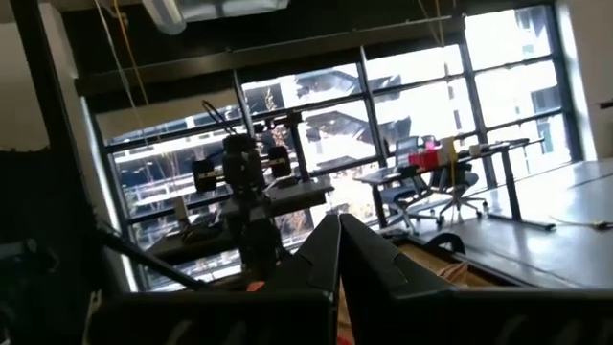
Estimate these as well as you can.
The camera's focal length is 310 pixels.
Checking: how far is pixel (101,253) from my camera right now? Approx. 66 cm.
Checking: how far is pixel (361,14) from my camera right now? Approx. 338 cm.
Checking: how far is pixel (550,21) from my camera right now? Approx. 396 cm.
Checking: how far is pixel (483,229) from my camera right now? Approx. 300 cm.
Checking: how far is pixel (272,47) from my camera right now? Approx. 322 cm.
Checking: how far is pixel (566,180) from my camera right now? Approx. 376 cm.
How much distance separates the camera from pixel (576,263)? Approx. 206 cm.
